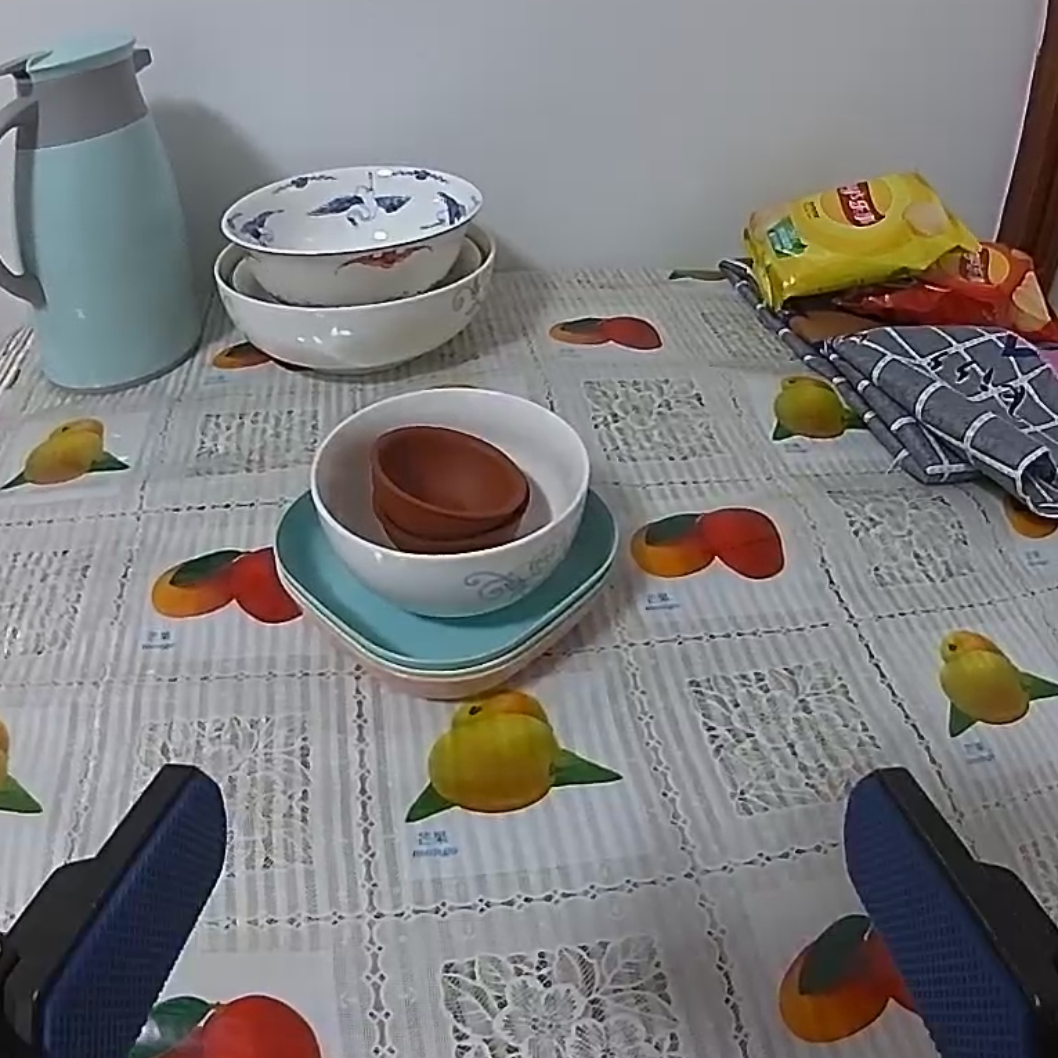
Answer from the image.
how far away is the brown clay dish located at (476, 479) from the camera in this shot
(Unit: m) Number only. 0.402
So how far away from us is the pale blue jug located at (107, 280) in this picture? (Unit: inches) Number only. 19.5
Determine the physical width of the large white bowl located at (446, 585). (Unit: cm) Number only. 11.7
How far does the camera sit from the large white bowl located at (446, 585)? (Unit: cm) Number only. 33.7
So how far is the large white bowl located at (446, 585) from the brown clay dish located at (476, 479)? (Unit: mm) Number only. 81
